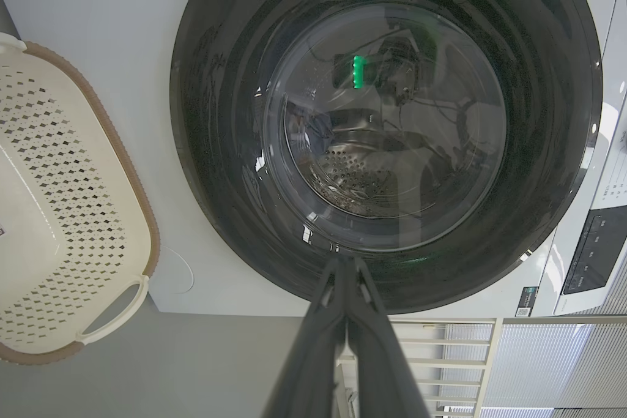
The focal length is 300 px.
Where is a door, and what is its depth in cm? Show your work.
Pixel: (220, 153)
Opposite edges: (180, 156), (582, 156)
Span in pixels = 582 − 180 = 402 px
Physical span ≈ 42.1 cm
Depth = focal length × physical span / span in pixels = 300 × 42.1 / 402 = 31.4 cm
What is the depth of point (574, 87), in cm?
25.5
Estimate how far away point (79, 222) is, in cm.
38.1
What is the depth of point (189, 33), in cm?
27.5
